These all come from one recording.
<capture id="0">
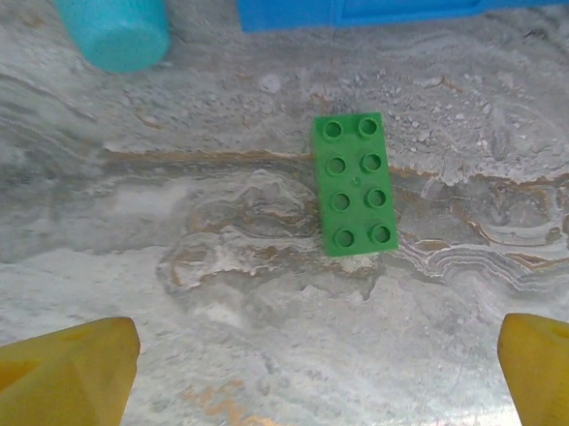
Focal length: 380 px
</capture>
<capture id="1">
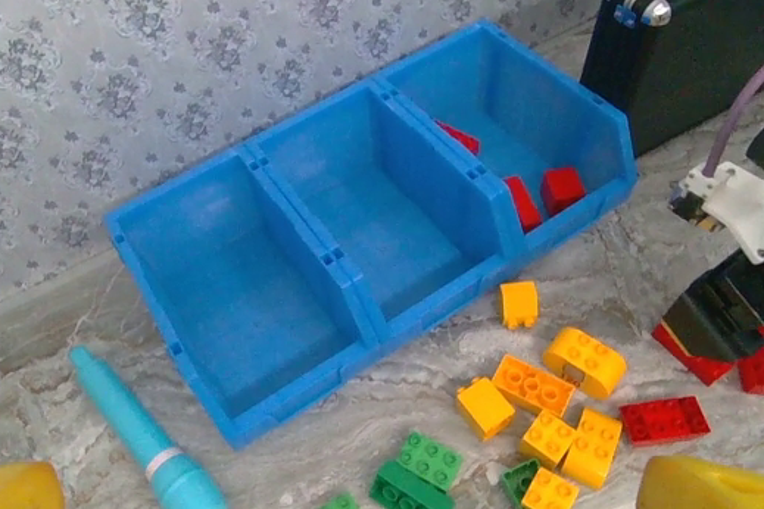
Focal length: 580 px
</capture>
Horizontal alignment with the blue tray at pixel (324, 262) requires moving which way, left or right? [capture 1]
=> Left.
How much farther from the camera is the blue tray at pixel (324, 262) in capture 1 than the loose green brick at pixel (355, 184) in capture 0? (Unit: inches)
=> 12.4 inches.
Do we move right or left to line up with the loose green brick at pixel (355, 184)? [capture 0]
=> Right.
